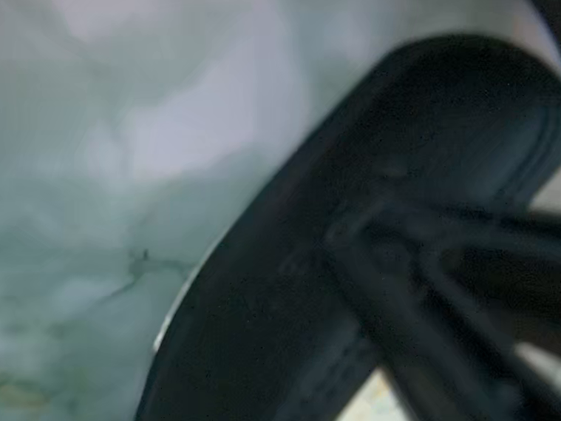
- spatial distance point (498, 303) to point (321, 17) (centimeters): 5.3
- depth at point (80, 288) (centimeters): 8.1
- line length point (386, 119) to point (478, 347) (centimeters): 4.2
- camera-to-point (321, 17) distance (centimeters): 9.7
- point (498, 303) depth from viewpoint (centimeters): 8.1
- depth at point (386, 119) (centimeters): 9.8
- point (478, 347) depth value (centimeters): 6.9
